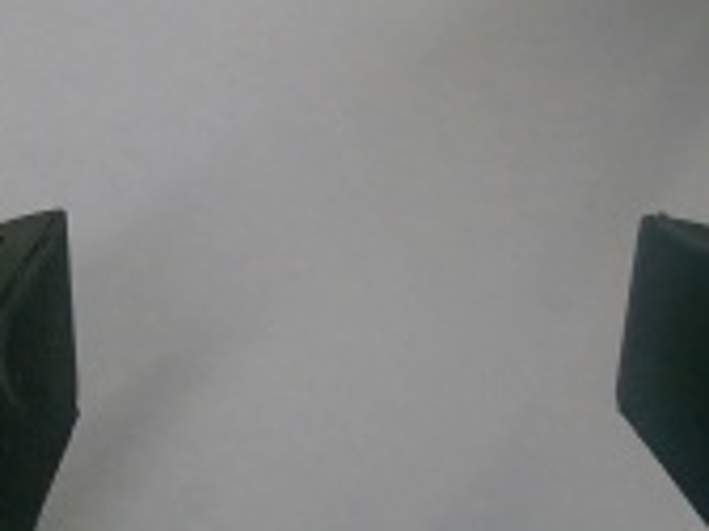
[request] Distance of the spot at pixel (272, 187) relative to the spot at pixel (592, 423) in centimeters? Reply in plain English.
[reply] The 3D distance between the spot at pixel (592, 423) and the spot at pixel (272, 187) comes to 8cm.
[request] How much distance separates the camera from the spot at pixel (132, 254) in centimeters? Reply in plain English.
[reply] The camera is separated from the spot at pixel (132, 254) by 16cm.
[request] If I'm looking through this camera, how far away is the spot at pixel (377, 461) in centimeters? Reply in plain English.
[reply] In this image, the depth of the spot at pixel (377, 461) is roughly 17cm.
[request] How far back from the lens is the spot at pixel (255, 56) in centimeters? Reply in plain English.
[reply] In camera coordinates, the spot at pixel (255, 56) has a depth of 20cm.
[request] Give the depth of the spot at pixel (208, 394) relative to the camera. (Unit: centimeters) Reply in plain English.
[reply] The spot at pixel (208, 394) sits 16cm from the camera.
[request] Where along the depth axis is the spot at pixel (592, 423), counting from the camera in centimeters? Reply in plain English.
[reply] From where the picture was taken, the spot at pixel (592, 423) is about 19cm away.
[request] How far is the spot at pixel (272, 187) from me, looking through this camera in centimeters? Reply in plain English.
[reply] The spot at pixel (272, 187) lies at roughly 18cm from the camera.
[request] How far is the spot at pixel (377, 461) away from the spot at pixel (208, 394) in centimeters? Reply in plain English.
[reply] A straight line from the spot at pixel (377, 461) to the spot at pixel (208, 394) would be 3cm long.
